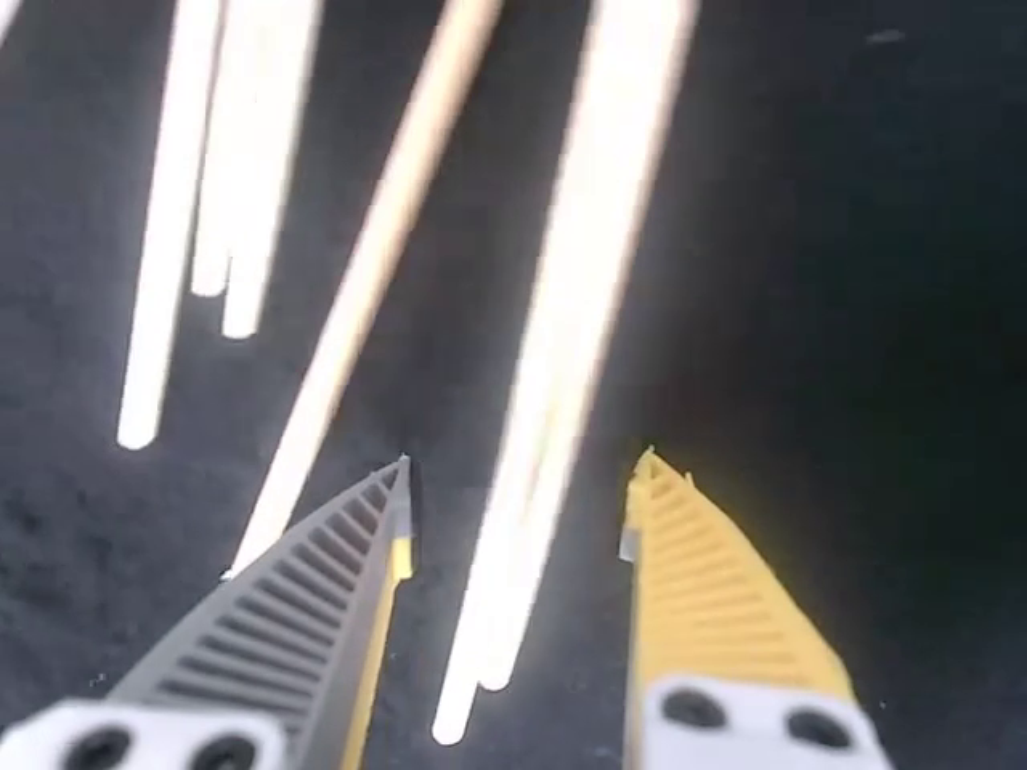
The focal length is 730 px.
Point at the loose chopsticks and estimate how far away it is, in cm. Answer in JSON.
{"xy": [562, 401], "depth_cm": 13.3}
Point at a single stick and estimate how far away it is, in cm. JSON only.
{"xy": [369, 305], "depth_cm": 13.3}
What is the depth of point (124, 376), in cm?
14.1
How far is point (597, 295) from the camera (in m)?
0.128
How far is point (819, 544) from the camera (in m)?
0.134
